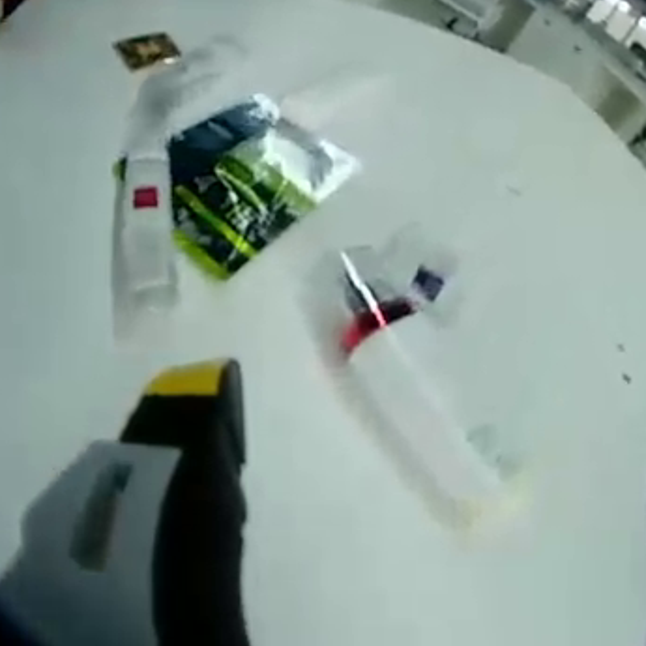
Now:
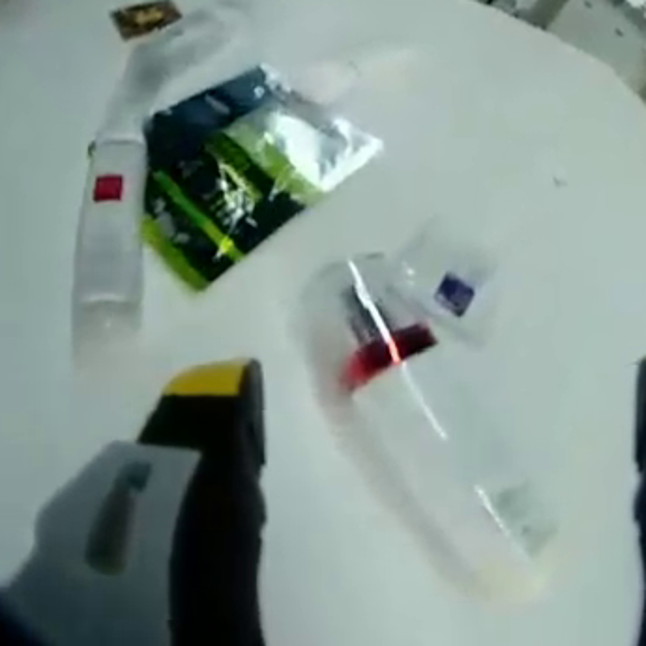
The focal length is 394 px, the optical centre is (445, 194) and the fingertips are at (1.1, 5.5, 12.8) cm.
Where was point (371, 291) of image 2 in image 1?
[362, 277]
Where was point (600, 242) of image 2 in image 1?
[556, 245]
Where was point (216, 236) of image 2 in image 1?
[233, 238]
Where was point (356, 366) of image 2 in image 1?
[355, 331]
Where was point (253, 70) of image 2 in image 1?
[248, 100]
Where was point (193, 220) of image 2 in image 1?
[213, 225]
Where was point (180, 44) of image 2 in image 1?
[184, 77]
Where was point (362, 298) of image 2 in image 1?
[355, 282]
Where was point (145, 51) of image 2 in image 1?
[153, 83]
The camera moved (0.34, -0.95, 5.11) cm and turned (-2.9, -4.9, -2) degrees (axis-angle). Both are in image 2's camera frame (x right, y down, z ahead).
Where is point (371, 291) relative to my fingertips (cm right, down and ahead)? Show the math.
Same point in image 1: (362, 277)
Lens distortion: small
Corrected for the turn = (362, 277) rotated by (2.9, 4.9, 2) degrees = (395, 253)
Shift in y = 253 - 291 = -38 px
Pixels from centre = 253 - 194 = 59 px
Depth = (focal length · move down - pixels from centre · move ahead) / shift = (394 · (-0.95) - 59 · 5.11) / (-38) = (-374.3 - 301.49) / (-38) = -675.79 / (-38) = 17.8 cm
Right of the camera ≈ -3.5 cm
Down from the camera ≈ 4.6 cm
Offset = (right, down, depth) - fingertips = (-3.5, 4.6, 17.8) - (1.1, 5.5, 12.8) = (-4.6, -0.9, 5.0) cm
Between the fingers? no
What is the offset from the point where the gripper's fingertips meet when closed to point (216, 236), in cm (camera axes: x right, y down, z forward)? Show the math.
Same point in image 1: (233, 238)
Lens distortion: large, but it mostly cancels out here
Corrected for the turn = (233, 238) rotated by (2.9, 4.9, 2) degrees = (274, 210)
Shift in x = 274 - 216 = 58 px
Pixels from centre = 274 - 445 = -171 px
Depth = (focal length · move right - pixels from centre · move ahead) / shift = (394 · 0.34 - (-171) · 5.11) / 58 = (133.96 - (-873.81)) / 58 = 1007.77 / 58 = 17.4 cm
Right of the camera ≈ -11.6 cm
Down from the camera ≈ 2.2 cm
Offset = (right, down, depth) - fingertips = (-11.6, 2.2, 17.4) - (1.1, 5.5, 12.8) = (-12.7, -3.3, 4.6) cm
Between the fingers? no
